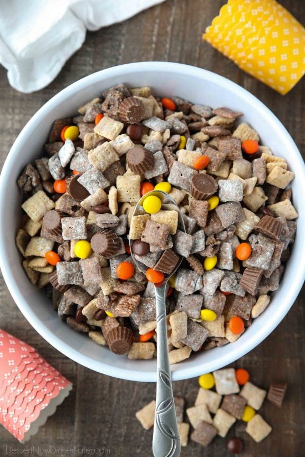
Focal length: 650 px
The mini peanut butter cup at [105, 242]: how wide? In cm, please. Answer in JSON. Answer: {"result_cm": 2.0}
What is the longest measurement of the spoon handle at [164, 389]? In cm, please. Answer in JSON. Answer: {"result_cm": 11.5}
So how long's the square cereal piece at [260, 252]? In cm, please. Answer in JSON. Answer: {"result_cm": 2.3}
